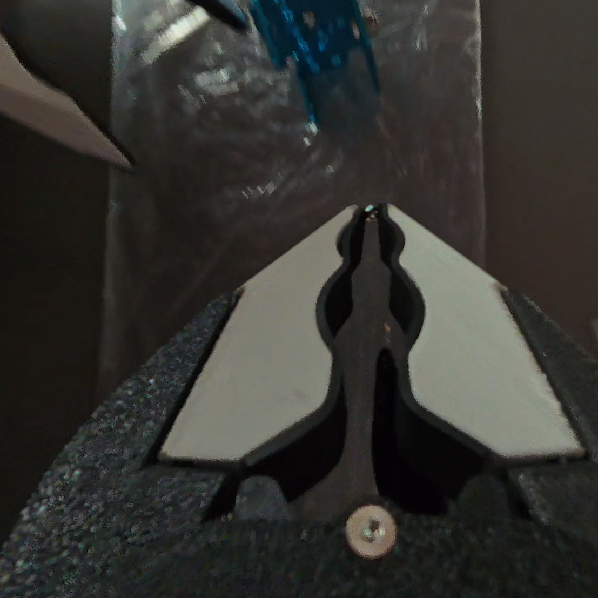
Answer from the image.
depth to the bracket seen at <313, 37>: 0.152 m
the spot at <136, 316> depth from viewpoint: 0.221 m
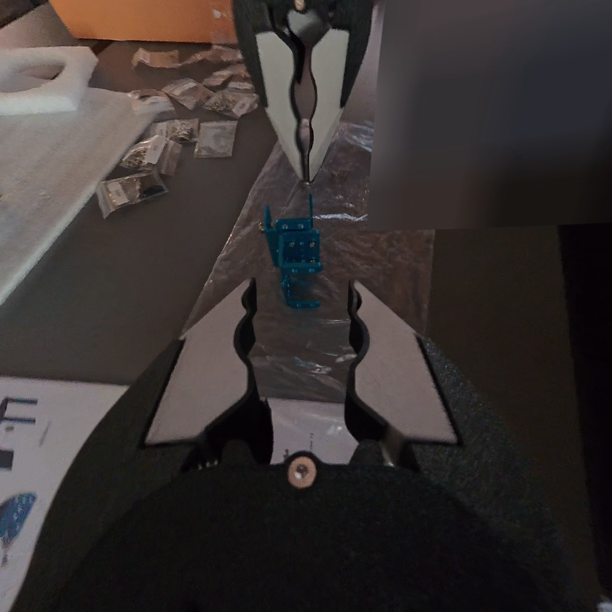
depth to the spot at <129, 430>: 0.063 m
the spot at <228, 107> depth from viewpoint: 0.300 m
